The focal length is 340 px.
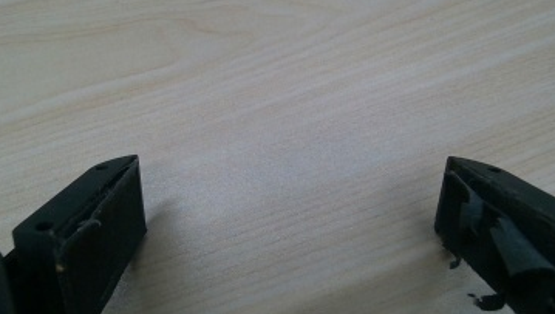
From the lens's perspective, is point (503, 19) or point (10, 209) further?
point (503, 19)

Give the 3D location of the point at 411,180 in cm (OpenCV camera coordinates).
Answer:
(4.3, 0.7, 11.0)

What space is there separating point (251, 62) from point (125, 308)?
0.094m

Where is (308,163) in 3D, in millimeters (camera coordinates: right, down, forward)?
(10, 2, 112)

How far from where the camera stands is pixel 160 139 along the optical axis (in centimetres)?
11.5

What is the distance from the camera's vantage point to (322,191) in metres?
0.108

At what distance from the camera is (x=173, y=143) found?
114mm

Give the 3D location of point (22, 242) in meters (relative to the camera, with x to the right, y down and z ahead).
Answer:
(-0.044, 0.015, 0.055)

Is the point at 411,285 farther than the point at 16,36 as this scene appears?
No

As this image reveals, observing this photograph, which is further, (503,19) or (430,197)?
(503,19)

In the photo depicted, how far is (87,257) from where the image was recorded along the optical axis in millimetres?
62

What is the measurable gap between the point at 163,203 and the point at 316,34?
0.090 metres

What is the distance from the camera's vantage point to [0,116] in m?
0.117

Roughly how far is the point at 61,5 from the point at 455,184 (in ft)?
0.558

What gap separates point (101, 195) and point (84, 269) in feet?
0.052

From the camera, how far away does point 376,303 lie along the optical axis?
0.306ft

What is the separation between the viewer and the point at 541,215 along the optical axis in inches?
2.51

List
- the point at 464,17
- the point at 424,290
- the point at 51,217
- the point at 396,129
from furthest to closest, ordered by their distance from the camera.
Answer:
the point at 464,17 → the point at 396,129 → the point at 424,290 → the point at 51,217

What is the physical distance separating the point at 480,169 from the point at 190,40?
0.112 metres

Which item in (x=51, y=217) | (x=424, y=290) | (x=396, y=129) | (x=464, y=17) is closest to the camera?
(x=51, y=217)

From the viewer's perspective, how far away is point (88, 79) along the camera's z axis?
12.6cm

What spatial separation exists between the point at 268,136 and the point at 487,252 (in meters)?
0.070

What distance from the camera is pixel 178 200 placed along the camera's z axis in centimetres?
10.5
